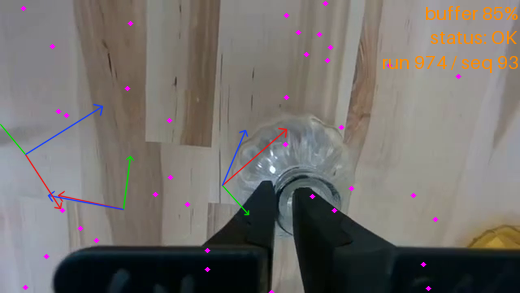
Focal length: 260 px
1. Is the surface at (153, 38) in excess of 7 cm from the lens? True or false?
True
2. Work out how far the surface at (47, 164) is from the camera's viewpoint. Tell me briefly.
Maybe 17.7 cm.
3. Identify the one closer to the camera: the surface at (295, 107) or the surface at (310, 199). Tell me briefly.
The nearer one is the surface at (310, 199).
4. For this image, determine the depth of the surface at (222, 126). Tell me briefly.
It's about 17.3 cm away.
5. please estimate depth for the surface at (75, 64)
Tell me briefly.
It's about 16.3 cm away.
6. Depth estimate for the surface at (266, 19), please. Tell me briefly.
The surface at (266, 19) sits about 15.9 cm away.
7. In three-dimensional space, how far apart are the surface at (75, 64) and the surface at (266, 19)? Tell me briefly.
It's about 12.3 cm.
